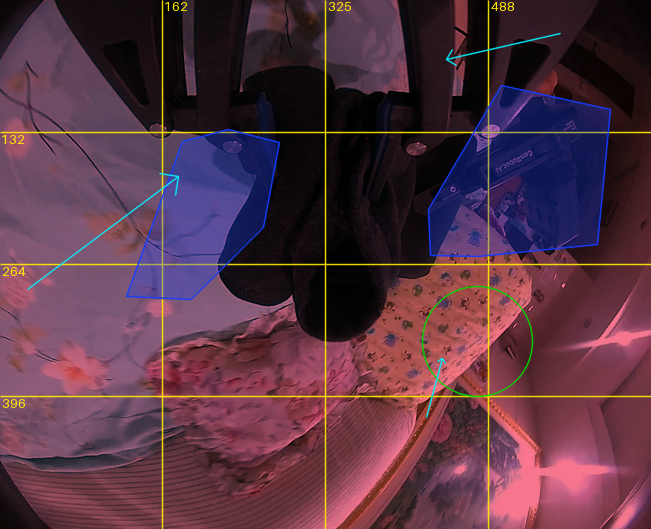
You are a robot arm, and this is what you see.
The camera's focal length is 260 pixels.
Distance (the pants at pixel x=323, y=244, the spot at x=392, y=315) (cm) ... 50.3
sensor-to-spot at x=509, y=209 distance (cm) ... 212.6
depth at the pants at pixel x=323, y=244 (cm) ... 10.5
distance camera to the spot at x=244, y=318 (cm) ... 36.5
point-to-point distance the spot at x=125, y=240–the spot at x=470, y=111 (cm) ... 25.1
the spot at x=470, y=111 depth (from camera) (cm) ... 6.1
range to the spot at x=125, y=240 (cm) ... 17.3
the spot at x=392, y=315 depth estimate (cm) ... 56.7
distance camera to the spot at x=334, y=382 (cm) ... 48.0
